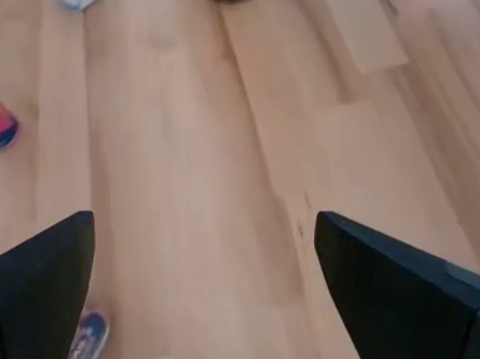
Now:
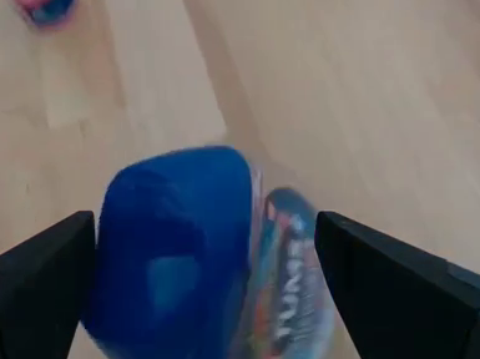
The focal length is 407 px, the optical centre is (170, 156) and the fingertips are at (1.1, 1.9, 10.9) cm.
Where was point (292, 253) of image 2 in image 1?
[78, 347]
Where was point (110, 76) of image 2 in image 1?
[29, 194]
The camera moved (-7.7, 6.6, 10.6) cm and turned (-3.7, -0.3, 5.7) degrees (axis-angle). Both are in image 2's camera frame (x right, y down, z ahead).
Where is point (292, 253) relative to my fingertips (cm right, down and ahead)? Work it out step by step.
Same point in image 1: (78, 347)
Lens distortion: small
Corrected for the turn = (78, 347) rotated by (3.7, 0.3, -5.7) degrees = (100, 323)
Shift in x = 100 - 292 = -192 px
Pixels from centre = 100 - 170 = -70 px
Depth = (focal length * move right - pixels from centre * move ahead) / shift = (407 * (-7.7) - (-70) * 10.6) / (-192) = (-3133.9 - (-742)) / (-192) = -2391.9 / (-192) = 12.5 cm
Right of the camera = (x - centre x) * depth / focal length = (292 - 170) * 12.5 / 407 = 3.7 cm
Down from the camera = (y - centre y) * depth / focal length = (253 - 156) * 12.5 / 407 = 3.0 cm
From the fingertips = (right, down, depth) - fingertips = (3.7, 3.0, 12.5) - (1.1, 1.9, 10.9) = (2.6, 1.1, 1.6) cm
Between the fingers? maybe
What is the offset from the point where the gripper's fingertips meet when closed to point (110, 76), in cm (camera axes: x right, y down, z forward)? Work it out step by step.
Same point in image 1: (29, 194)
Lens distortion: small
Corrected for the turn = (29, 194) rotated by (3.7, 0.3, -5.7) degrees = (35, 181)
Shift in y = 181 - 76 = 105 px
Pixels from centre = 181 - 156 = 25 px
Depth = (focal length * move down - pixels from centre * move ahead) / shift = (407 * 6.6 - 25 * 10.6) / 105 = (2686.2 - 265) / 105 = 2421.2 / 105 = 23.1 cm
Right of the camera = (x - centre x) * depth / focal length = (110 - 170) * 23.1 / 407 = -3.4 cm
Down from the camera = (y - centre y) * depth / focal length = (76 - 156) * 23.1 / 407 = -4.5 cm
From the fingertips = (right, down, depth) - fingertips = (-3.4, -4.5, 23.1) - (1.1, 1.9, 10.9) = (-4.5, -6.4, 12.2) cm
Between the fingers? no
